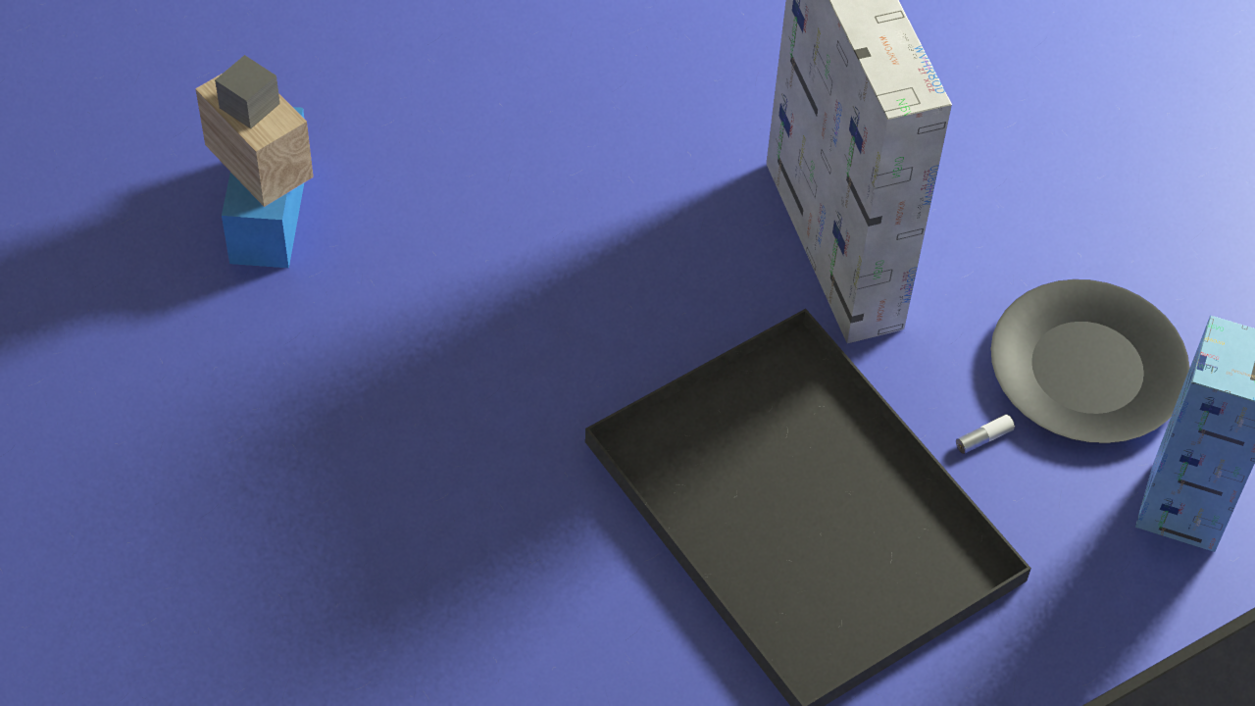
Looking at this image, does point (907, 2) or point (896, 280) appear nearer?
point (896, 280)

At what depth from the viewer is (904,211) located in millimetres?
1980

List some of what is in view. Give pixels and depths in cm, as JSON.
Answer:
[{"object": "battery", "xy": [984, 434], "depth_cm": 205.2}, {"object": "plate", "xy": [1089, 360], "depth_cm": 211.0}]

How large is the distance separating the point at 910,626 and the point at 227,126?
2.290 ft

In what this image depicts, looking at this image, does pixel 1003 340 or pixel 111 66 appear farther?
pixel 111 66

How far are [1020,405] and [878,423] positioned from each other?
0.119m

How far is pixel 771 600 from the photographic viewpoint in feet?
6.456

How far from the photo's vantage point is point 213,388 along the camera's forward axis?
207.1 centimetres

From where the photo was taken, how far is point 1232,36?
7.660 ft

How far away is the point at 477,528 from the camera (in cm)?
200.1

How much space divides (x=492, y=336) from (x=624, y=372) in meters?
0.118

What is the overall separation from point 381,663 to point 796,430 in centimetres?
40.1

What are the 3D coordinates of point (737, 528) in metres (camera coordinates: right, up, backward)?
(0.090, -0.142, -2.005)

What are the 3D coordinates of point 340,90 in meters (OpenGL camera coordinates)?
(-0.263, 0.241, -2.263)

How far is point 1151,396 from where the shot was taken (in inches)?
82.04

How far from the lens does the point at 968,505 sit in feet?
6.600

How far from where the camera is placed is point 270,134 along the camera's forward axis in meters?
2.047

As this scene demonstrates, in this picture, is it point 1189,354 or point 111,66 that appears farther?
point 111,66
